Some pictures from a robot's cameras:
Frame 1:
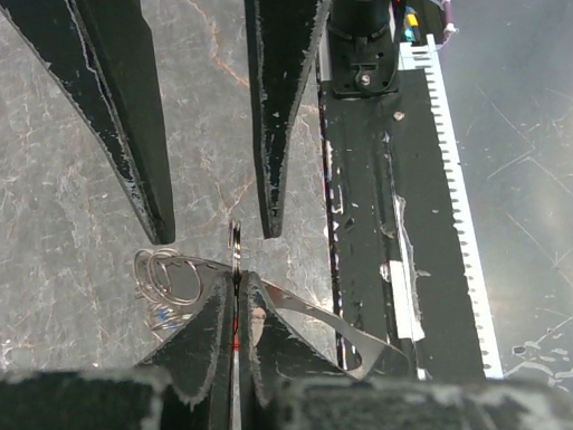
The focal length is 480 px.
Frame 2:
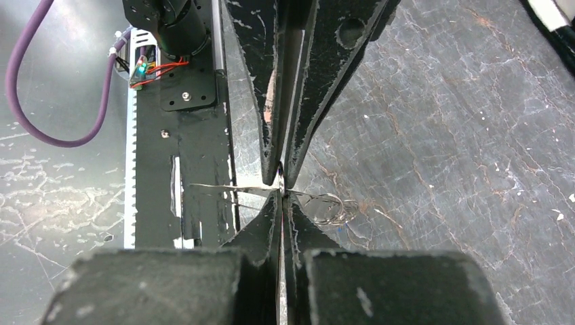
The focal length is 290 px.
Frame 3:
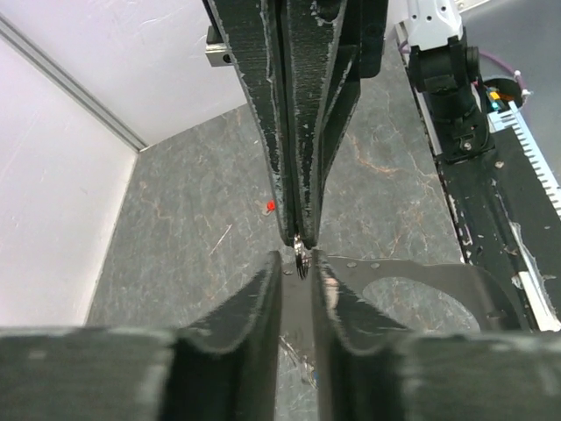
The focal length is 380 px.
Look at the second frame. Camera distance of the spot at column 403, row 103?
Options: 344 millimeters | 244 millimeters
344 millimeters
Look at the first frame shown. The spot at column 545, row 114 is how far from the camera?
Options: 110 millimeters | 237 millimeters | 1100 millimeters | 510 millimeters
510 millimeters
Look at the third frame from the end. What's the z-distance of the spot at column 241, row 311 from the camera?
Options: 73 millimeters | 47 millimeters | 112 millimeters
112 millimeters
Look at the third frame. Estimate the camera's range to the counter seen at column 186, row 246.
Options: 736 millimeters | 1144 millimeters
736 millimeters
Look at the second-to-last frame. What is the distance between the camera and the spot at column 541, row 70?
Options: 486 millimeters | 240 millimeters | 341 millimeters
341 millimeters
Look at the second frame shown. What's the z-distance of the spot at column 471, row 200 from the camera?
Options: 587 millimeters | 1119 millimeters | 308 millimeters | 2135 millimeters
308 millimeters
